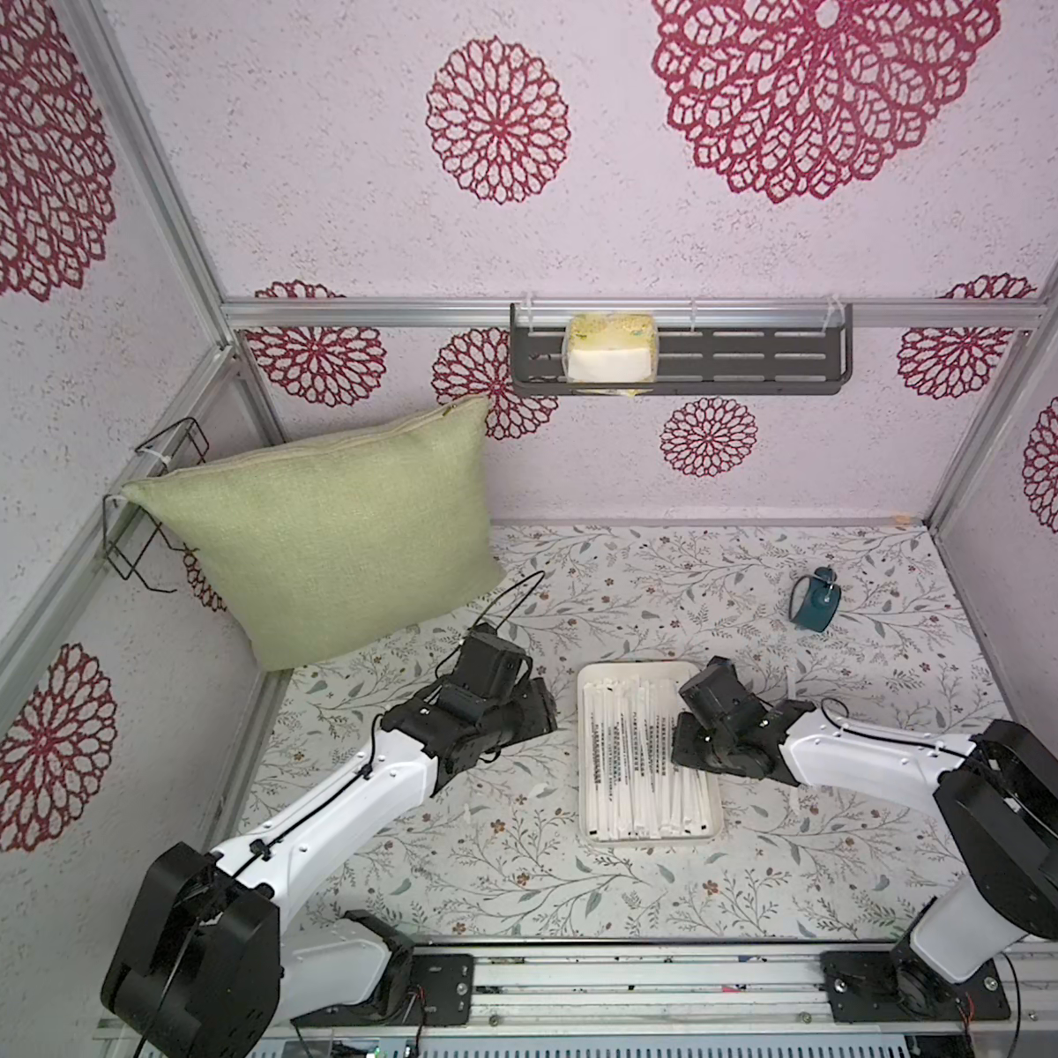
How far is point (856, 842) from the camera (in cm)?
86.8
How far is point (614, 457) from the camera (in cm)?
118.4
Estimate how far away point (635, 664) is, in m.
1.048
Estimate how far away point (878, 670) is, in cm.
104.2
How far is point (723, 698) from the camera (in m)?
0.720
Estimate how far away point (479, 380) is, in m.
1.054
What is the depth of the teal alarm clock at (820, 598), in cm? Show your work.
Endpoints: (811, 628), (830, 567)
True size ≈ 10.3 cm
Size in pixels = √((830 − 811)² + (628 − 567)²) = 64 px
Focal length ≈ 660 px
Depth = focal length × true size ÷ size in pixels = 660 × 10.3 ÷ 64 = 106.2 cm
